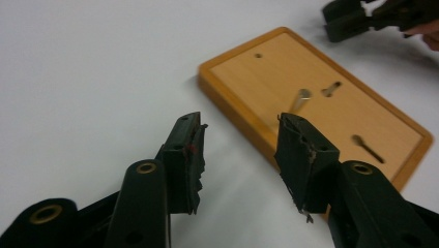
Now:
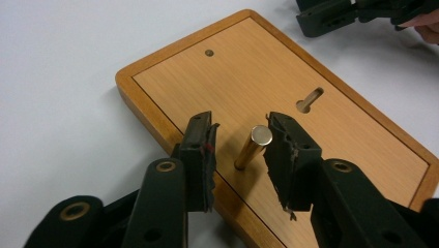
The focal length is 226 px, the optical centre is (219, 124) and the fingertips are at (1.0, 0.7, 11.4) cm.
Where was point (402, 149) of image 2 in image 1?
[402, 125]
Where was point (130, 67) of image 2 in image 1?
[206, 63]
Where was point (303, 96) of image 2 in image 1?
[326, 86]
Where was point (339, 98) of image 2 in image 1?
[353, 89]
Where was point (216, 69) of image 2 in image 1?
[264, 67]
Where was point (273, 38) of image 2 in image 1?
[303, 47]
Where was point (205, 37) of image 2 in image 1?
[254, 45]
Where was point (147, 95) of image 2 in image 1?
[222, 81]
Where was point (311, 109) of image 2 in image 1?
[332, 95]
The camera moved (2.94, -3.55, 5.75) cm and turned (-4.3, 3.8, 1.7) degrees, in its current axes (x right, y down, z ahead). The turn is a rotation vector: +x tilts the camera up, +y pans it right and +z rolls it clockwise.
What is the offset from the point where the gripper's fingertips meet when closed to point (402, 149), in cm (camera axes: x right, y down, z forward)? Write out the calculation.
Match in image 1: (402, 125)
Lens distortion: small
With the camera's turn undone = (402, 125) rotated by (4.3, -3.8, -1.7) degrees = (379, 103)
Disparity in y = 103 - 149 = -46 px
Pixels from centre = 103 - 124 = -21 px
Depth = (focal length * move down - pixels from centre * move ahead) / disparity = (226 * (-3.55) - (-21) * 5.75) / (-46) = (-802.3 - (-120.75)) / (-46) = -681.55 / (-46) = 14.8 cm
Right of the camera = (x - centre x) * depth / focal length = (402 - 219) * 14.8 / 226 = 12.0 cm
Down from the camera = (y - centre y) * depth / focal length = (149 - 124) * 14.8 / 226 = 1.6 cm
Offset = (right, down, depth) - fingertips = (12.0, 1.6, 14.8) - (1.0, 0.7, 11.4) = (11.0, 0.9, 3.4) cm
Between the fingers? no
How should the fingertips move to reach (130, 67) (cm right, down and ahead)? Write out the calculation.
Match in image 1: (206, 63)
Lens distortion: small
With the camera's turn undone = (206, 63) rotated by (4.3, -3.8, -1.7) degrees = (188, 45)
Disparity in x = 188 - 130 = 58 px
Pixels from centre = 188 - 219 = -31 px
Depth = (focal length * move right - pixels from centre * move ahead) / disparity = (226 * 2.94 - (-31) * 5.75) / 58 = (664.44 - (-178.25)) / 58 = 842.69 / 58 = 14.5 cm
Right of the camera = (x - centre x) * depth / focal length = (130 - 219) * 14.5 / 226 = -5.7 cm
Down from the camera = (y - centre y) * depth / focal length = (67 - 124) * 14.5 / 226 = -3.7 cm
Offset = (right, down, depth) - fingertips = (-5.7, -3.7, 14.5) - (1.0, 0.7, 11.4) = (-6.7, -4.4, 3.1) cm
Between the fingers? no
